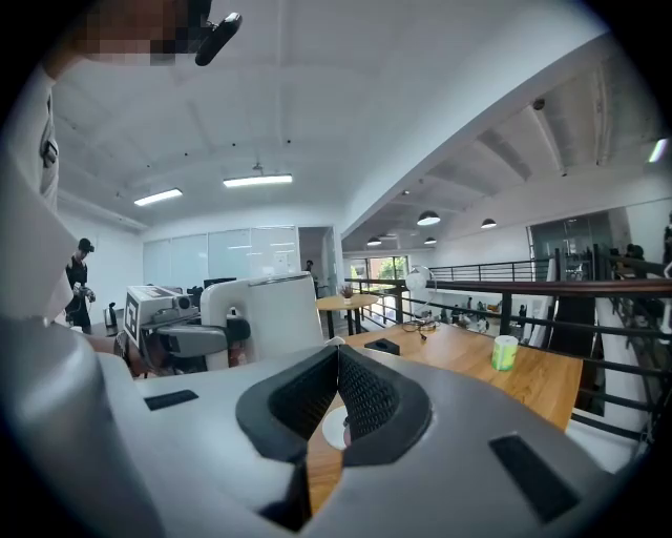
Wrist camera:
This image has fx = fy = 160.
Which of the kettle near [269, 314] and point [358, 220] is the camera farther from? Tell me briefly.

Of the two, the kettle near [269, 314] and point [358, 220], the farther is point [358, 220].

